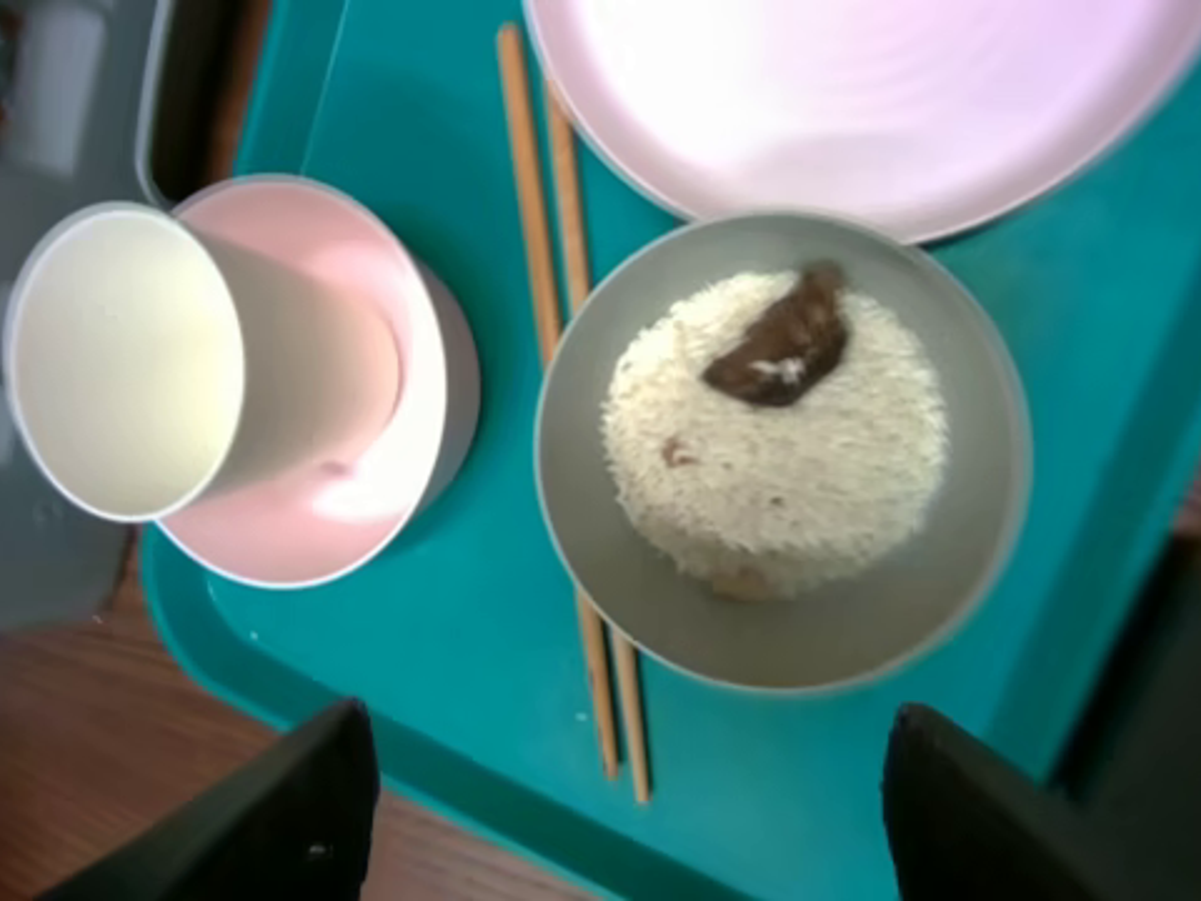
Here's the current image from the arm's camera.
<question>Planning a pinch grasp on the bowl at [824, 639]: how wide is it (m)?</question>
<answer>0.122 m</answer>
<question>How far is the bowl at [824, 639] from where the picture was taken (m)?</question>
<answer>0.217 m</answer>
